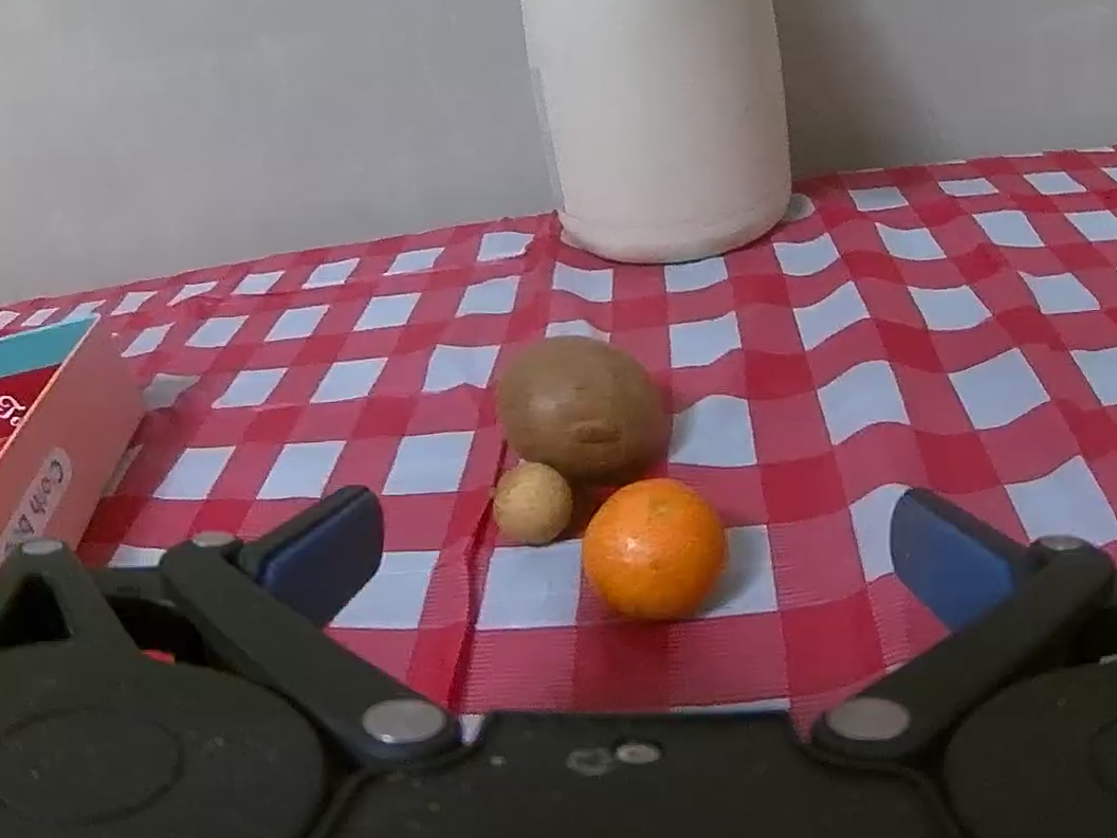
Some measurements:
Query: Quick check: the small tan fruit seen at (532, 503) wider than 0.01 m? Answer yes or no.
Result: yes
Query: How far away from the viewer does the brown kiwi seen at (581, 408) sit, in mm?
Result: Roughly 235 mm.
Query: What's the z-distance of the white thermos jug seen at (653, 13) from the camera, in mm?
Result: The camera is 326 mm from the white thermos jug seen at (653, 13).
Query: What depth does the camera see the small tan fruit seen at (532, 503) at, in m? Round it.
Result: Approximately 0.22 m.
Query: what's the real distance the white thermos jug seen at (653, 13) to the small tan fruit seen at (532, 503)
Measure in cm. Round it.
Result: It's about 21 cm.
